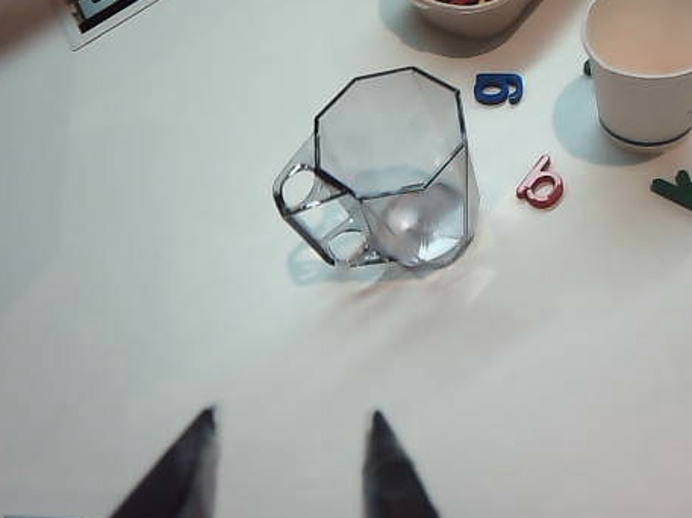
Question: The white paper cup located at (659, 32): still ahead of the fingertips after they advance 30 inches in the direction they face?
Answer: No

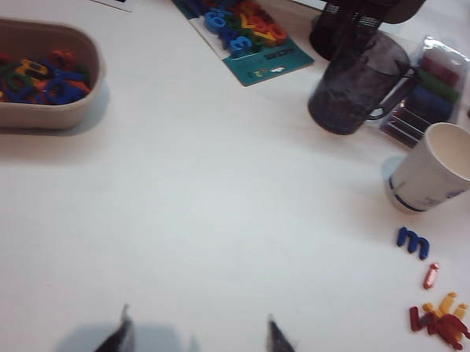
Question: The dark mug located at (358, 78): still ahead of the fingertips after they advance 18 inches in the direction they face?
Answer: No

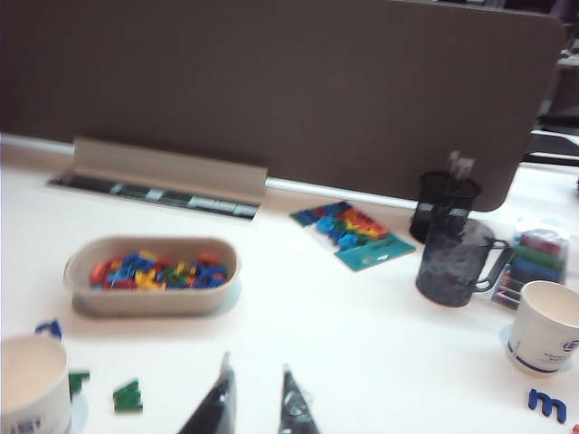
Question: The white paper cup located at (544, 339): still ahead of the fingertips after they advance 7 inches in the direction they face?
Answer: Yes

